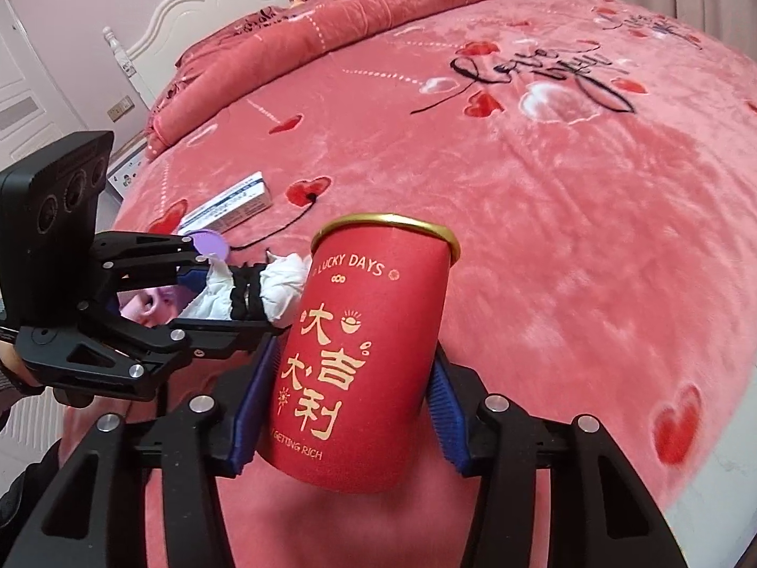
Measured side to side, is the red cup larger than 0.083 m? no
distance from camera to the red cup? Measure in meters. Roughly is fine. Leave out the unit. 0.09
